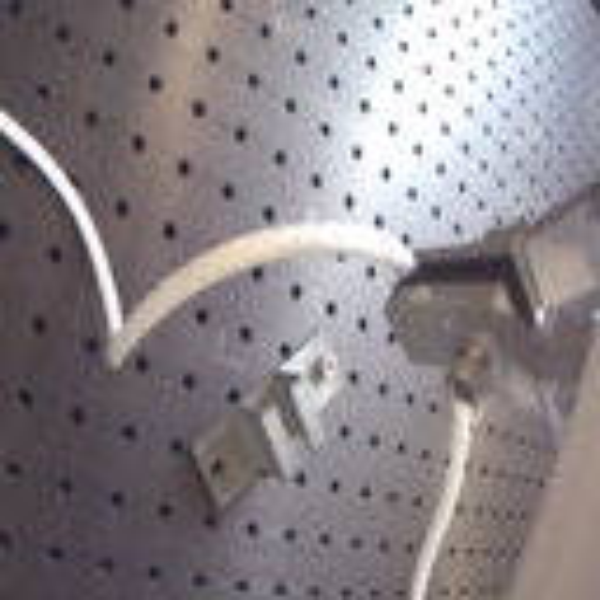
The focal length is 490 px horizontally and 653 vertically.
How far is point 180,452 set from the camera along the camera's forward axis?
234mm

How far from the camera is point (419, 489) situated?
12.50 inches

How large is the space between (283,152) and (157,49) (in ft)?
0.259

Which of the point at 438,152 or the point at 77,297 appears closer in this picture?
the point at 77,297

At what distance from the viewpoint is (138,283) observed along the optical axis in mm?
215

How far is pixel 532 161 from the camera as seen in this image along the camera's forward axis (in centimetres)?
40.8

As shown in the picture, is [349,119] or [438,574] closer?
[349,119]

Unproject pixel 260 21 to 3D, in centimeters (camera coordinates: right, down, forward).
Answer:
(-2.4, -11.5, 25.1)

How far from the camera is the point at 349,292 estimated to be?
11.16 inches

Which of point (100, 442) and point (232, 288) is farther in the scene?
point (232, 288)

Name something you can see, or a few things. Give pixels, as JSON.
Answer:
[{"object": "cable", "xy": [232, 255]}]

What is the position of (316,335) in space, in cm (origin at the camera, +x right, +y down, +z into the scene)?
(0.6, 1.3, 26.6)

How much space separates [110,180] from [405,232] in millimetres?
184

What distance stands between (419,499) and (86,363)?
22.6 cm

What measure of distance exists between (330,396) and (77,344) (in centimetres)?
13.6

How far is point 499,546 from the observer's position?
37.6 cm

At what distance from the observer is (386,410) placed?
0.300 meters

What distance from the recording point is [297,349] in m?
0.261
